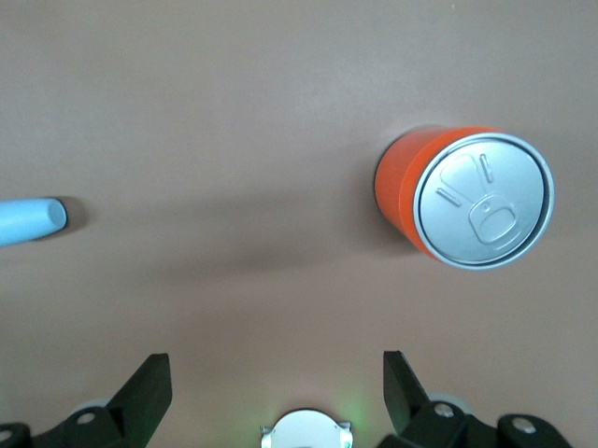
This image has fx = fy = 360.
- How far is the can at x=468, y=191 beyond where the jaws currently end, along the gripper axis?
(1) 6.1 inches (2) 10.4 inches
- (2) 10.4 inches
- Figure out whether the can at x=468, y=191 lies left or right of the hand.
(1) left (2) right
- (2) right
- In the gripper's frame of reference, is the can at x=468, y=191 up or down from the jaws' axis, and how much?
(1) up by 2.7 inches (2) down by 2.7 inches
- (1) up by 2.7 inches
